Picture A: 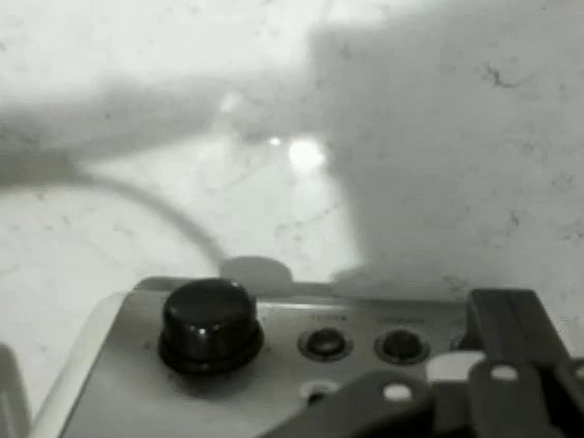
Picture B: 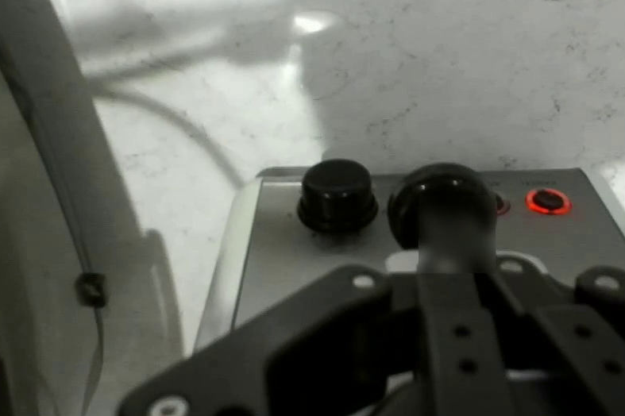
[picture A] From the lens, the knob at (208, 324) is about 8.1 inches away.
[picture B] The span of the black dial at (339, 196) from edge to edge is 1.1 inches.
